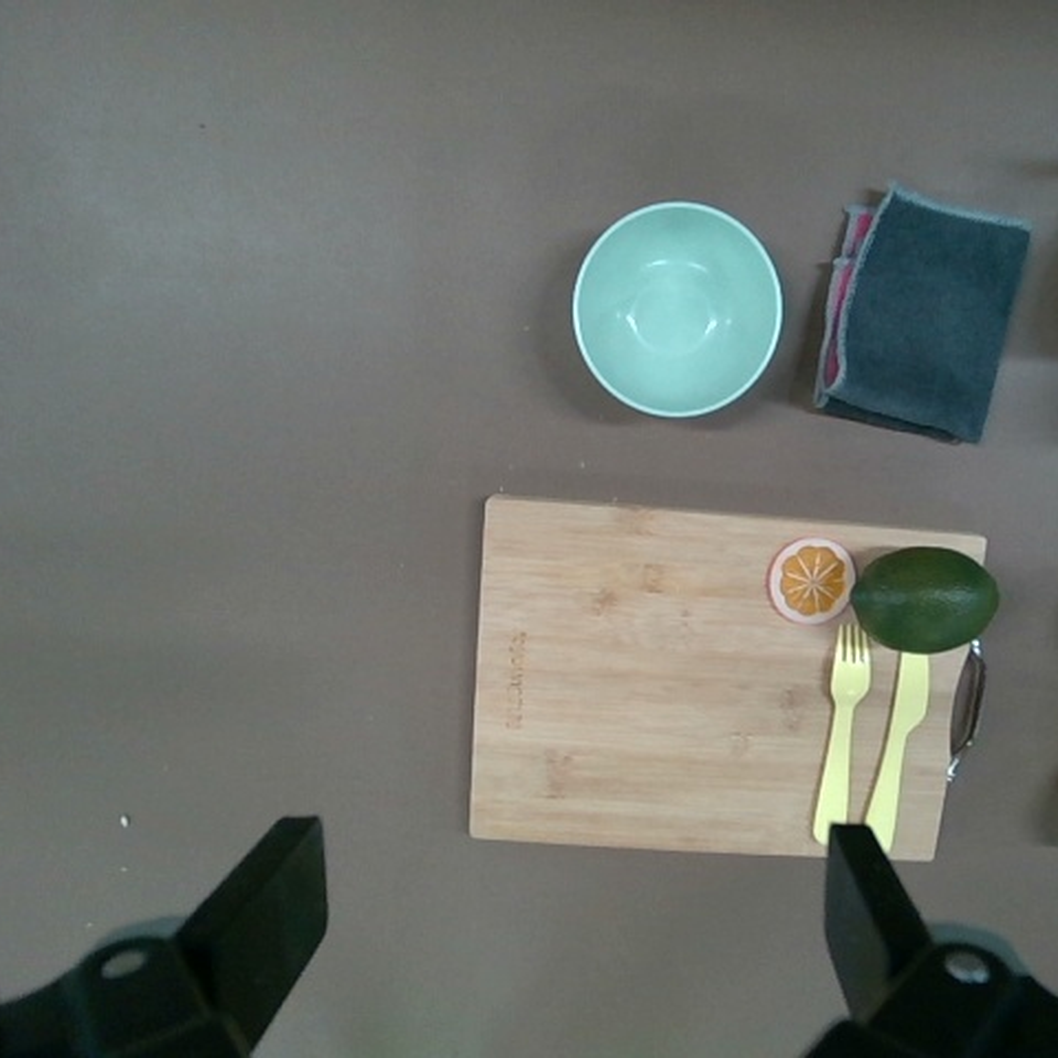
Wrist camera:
(1) Estimate how far from the lens the wooden cutting board is. (in cm) Leave out the unit.
Solution: 57.1
(2) Does the grey cloth stretch wider than 20 cm? Reply YES or NO.
Solution: NO.
(3) What's the range from the camera to the grey cloth? (in cm) Leave out the unit.
Solution: 52.5
(4) Please compute the straight-line distance between the wooden cutting board at (x=679, y=673) and the grey cloth at (x=924, y=309). (in cm) Leave out the unit.
Solution: 27.9
